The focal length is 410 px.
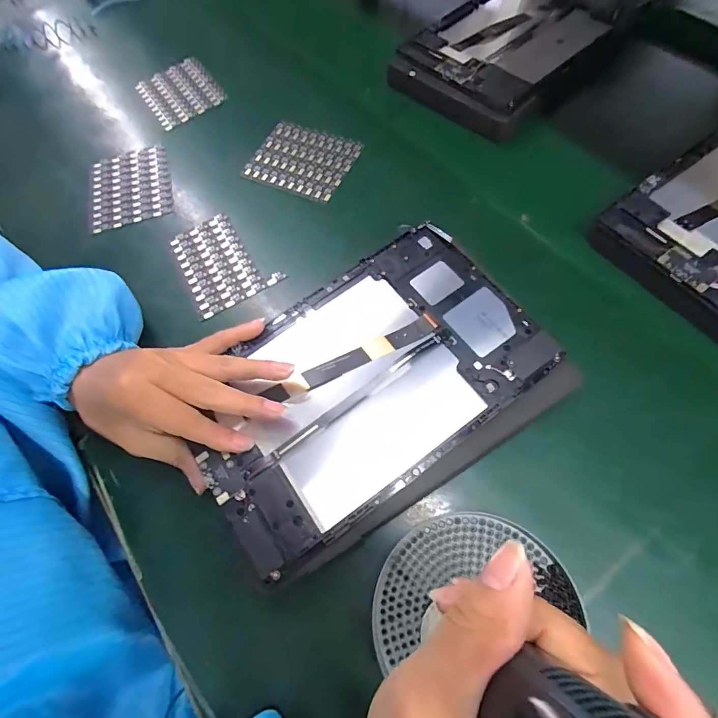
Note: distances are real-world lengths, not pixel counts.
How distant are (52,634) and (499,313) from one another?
31.8 cm

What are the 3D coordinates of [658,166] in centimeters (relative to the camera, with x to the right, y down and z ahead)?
(24.6, -15.8, 33.4)

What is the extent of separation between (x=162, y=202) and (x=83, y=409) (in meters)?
0.232

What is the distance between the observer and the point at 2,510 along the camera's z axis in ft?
0.690

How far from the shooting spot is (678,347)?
0.295m

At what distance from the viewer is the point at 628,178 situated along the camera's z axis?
34.0 cm

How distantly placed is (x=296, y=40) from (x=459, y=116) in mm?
253

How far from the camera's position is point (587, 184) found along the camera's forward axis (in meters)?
0.352

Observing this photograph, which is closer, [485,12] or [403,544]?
[403,544]

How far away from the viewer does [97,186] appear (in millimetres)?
414

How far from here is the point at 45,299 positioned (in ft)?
0.947

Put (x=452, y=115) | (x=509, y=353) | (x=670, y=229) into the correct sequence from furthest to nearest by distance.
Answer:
1. (x=452, y=115)
2. (x=670, y=229)
3. (x=509, y=353)

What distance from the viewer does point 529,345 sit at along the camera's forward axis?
27.4 centimetres

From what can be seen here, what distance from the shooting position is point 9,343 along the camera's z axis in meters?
0.271

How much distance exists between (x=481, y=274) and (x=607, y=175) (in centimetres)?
17.0

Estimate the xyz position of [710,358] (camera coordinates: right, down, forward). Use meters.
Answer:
(0.248, -0.001, 0.286)

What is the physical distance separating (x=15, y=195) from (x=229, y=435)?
0.731m

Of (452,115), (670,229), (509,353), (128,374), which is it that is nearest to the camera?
(128,374)

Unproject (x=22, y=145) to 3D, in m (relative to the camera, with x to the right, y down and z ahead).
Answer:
(-0.552, -0.350, 0.664)

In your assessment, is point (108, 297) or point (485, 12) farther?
point (485, 12)

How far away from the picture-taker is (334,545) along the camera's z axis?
24.5 cm

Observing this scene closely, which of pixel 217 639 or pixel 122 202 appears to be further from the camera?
pixel 122 202

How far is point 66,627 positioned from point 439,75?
20.49 inches
